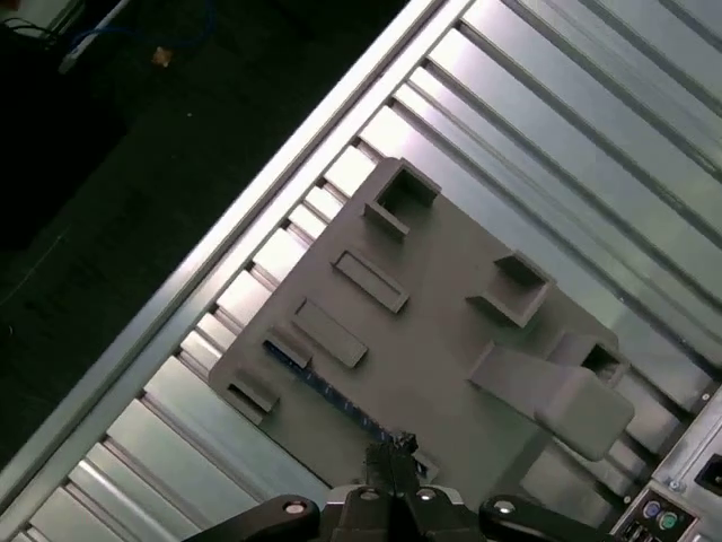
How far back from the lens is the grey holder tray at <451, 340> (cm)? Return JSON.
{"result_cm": 31.4}
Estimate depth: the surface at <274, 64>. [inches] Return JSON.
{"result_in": 45.2}
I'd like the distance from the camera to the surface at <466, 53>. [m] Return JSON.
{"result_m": 0.333}
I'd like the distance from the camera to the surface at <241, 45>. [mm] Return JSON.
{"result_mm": 1152}
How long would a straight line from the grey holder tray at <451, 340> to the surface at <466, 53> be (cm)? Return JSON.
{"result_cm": 21.3}
